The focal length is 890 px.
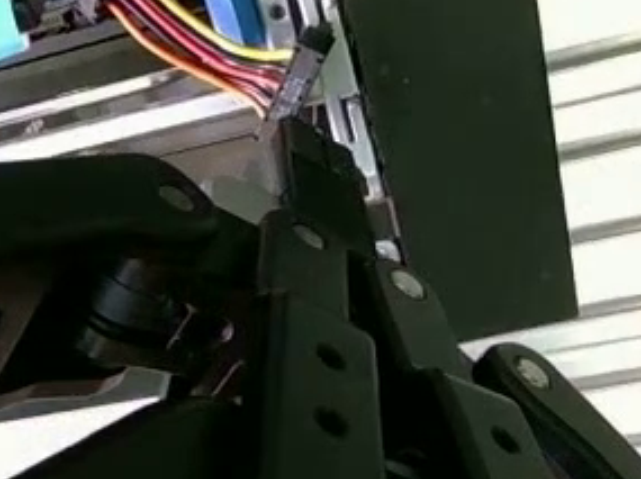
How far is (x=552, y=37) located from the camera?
0.356 m

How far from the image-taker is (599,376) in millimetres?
432

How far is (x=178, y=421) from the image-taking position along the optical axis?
0.086 metres

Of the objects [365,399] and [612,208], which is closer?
[365,399]

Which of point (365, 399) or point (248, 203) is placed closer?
point (365, 399)

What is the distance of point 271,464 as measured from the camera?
0.075 metres

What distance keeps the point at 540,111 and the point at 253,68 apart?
60 mm

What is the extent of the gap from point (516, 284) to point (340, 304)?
10.3 cm

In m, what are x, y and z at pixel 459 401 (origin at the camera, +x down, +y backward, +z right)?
(0.018, -0.099, 0.015)

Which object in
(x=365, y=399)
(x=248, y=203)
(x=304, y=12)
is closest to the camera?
(x=365, y=399)

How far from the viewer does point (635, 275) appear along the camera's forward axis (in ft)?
1.333

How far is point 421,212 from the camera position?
7.81 inches

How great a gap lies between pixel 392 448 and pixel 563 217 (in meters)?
0.110

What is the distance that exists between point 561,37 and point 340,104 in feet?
0.632

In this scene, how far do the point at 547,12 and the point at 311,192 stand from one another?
0.243m

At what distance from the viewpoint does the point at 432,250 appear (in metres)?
0.203

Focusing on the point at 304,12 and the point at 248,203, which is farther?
the point at 304,12

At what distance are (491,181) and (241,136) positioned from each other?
0.058 meters

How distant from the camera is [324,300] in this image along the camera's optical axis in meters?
0.111

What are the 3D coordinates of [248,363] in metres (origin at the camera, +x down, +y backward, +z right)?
(0.013, -0.093, -0.008)

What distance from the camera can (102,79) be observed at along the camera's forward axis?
204mm

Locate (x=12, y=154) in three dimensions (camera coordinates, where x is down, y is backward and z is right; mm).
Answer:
(-21, -213, -76)

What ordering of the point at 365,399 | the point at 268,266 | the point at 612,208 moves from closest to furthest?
the point at 365,399
the point at 268,266
the point at 612,208
